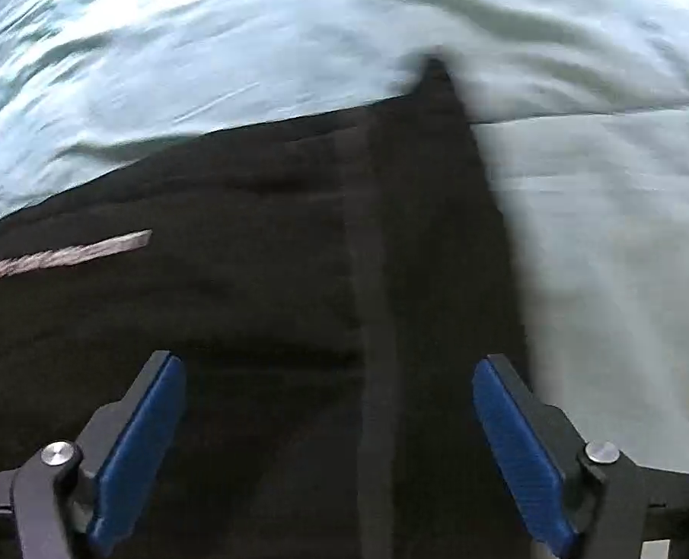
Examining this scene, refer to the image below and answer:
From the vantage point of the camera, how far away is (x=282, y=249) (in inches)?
7.83

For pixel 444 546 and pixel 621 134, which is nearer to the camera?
pixel 444 546

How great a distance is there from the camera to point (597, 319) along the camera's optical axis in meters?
0.19

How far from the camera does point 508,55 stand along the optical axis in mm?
247

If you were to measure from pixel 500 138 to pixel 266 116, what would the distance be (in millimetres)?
155

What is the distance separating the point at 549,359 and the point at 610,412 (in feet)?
0.13

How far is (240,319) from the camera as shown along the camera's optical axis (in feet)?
0.63

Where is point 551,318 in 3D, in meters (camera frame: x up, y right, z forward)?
(-0.019, 0.095, 0.201)

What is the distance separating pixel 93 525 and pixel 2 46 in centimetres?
68.7

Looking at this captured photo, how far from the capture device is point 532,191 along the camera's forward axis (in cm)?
22.4

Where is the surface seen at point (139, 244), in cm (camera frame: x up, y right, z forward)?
(1.5, -9.7, 20.7)

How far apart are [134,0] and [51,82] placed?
127 millimetres

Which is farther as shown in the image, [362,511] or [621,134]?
[621,134]

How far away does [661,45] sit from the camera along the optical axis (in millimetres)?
203

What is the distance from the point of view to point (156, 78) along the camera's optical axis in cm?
34.5

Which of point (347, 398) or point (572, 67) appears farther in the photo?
point (572, 67)

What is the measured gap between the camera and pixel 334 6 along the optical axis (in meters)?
0.30

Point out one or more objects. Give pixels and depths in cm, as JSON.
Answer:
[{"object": "black garment", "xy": [196, 337], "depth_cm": 19.1}, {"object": "bed", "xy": [674, 261], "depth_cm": 18.5}]
